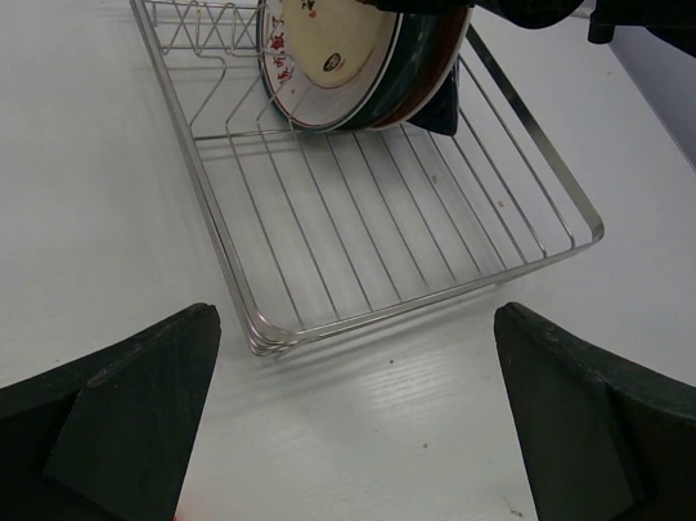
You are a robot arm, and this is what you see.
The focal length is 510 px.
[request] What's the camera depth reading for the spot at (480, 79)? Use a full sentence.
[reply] The spot at (480, 79) lies at roughly 627 mm from the camera.
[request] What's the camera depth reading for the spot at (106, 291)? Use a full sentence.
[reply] The spot at (106, 291) lies at roughly 364 mm from the camera.
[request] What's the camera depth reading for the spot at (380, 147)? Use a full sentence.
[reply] The spot at (380, 147) lies at roughly 517 mm from the camera.
